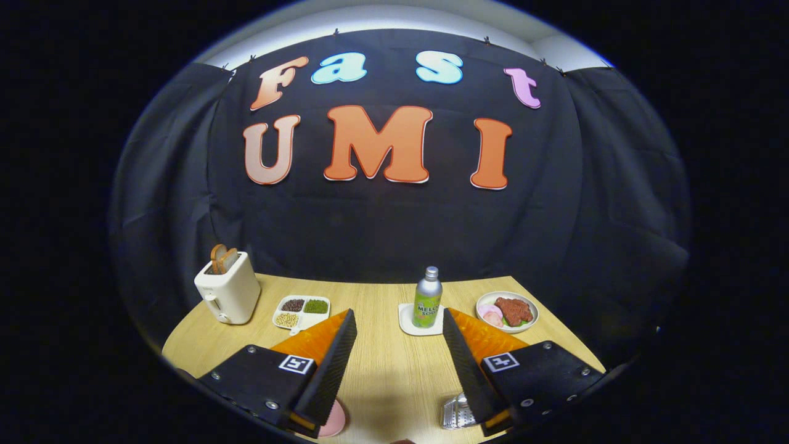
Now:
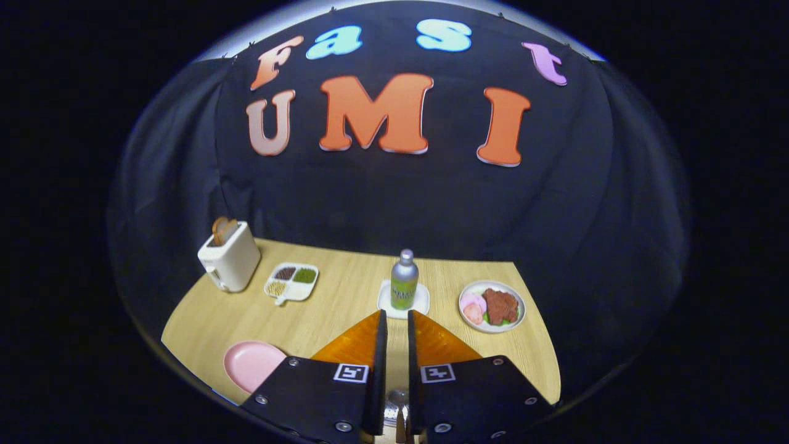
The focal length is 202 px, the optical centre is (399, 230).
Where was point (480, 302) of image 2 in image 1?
[495, 310]
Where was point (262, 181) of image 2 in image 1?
[257, 211]
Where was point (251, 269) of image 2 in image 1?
[253, 301]
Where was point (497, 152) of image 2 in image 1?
[487, 177]
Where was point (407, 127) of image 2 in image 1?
[410, 159]
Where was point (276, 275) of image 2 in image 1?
[283, 307]
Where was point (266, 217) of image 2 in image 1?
[256, 252]
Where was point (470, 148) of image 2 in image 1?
[464, 176]
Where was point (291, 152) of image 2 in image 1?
[291, 181]
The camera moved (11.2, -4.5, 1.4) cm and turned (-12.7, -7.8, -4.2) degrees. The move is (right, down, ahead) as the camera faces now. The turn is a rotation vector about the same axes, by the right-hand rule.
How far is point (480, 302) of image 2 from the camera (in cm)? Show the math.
Same point in image 1: (495, 310)
Lens distortion: too large to triangulate
Depth ~ 47.3 cm
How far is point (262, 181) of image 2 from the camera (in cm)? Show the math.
Same point in image 1: (257, 211)
Lens distortion: too large to triangulate
Depth ~ 70.8 cm
